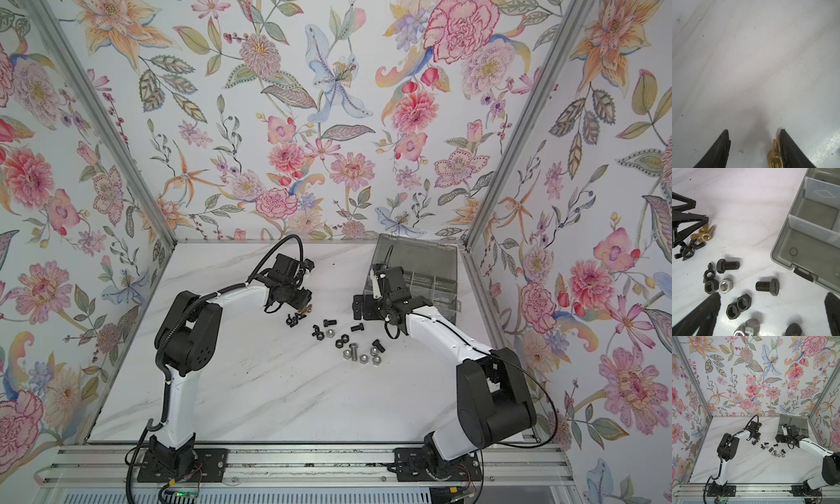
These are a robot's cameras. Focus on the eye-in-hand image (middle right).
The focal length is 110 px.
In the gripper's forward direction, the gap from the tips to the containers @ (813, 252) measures 106 millimetres.
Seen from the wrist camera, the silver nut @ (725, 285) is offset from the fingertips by 98 millimetres to the left.
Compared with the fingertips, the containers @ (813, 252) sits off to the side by 74 millimetres to the right.
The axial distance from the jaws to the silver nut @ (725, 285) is 95 millimetres.
